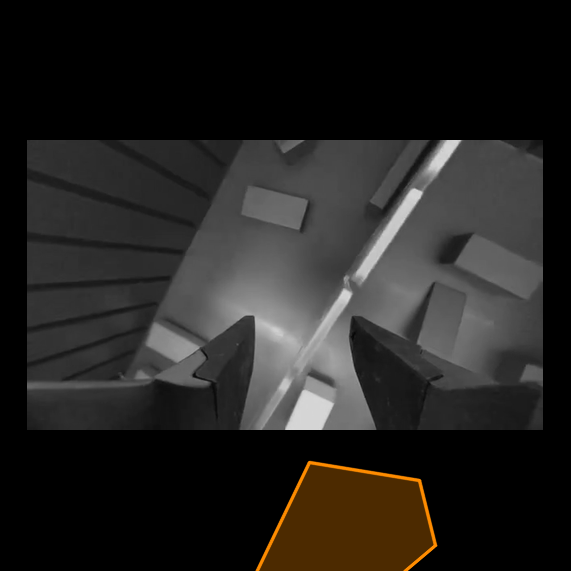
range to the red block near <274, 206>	9.8 inches
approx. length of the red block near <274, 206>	2.4 inches
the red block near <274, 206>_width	1.2 inches
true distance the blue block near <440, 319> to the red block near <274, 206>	7.1 inches
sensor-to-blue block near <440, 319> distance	8.9 inches
